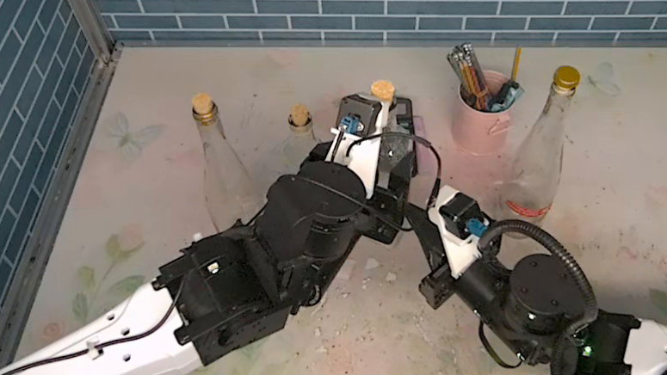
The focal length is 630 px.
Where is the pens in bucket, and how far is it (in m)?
(474, 90), 1.010 m
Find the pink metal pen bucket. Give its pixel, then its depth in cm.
(478, 133), 101.4 cm
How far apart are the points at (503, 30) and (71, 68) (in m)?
0.819
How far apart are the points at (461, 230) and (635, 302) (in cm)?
46.9
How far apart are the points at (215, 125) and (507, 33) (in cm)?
70.9
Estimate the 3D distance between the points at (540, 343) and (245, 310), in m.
0.281
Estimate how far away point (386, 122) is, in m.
0.586
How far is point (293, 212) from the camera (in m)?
0.458
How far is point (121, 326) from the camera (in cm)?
45.5
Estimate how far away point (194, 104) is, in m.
0.706
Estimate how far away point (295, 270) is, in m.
0.501
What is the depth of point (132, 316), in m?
0.460
